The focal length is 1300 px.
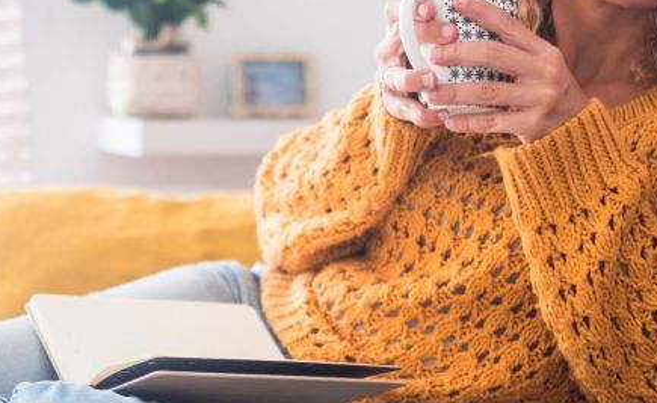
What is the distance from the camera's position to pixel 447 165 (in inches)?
53.0

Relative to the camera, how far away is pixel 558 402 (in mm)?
1284

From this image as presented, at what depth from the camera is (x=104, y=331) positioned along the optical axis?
51.8 inches

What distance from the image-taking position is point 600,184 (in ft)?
3.89

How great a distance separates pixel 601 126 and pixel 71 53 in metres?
1.95

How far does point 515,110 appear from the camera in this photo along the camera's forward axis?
119 cm

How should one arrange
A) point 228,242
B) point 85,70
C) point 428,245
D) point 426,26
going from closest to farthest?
point 426,26
point 428,245
point 228,242
point 85,70

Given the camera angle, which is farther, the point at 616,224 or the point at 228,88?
the point at 228,88

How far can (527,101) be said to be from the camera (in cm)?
117

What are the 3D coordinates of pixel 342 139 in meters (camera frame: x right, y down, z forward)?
(0.01, -0.07, 1.41)

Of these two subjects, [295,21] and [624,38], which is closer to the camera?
[624,38]

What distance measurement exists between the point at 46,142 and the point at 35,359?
1.67 m

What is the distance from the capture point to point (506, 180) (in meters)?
1.19

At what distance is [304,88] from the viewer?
3004 mm

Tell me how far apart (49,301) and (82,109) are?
167 centimetres

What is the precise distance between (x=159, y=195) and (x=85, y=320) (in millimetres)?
580

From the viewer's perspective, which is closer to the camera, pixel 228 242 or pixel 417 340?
pixel 417 340

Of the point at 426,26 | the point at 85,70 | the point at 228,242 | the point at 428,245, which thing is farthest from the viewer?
the point at 85,70

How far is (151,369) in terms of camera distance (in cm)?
106

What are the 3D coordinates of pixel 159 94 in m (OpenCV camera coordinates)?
(-0.36, -0.23, 2.76)

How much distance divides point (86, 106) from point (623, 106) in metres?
1.87

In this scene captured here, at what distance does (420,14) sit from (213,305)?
450mm

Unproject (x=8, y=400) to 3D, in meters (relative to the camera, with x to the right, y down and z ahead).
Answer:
(-0.30, 0.19, 1.21)
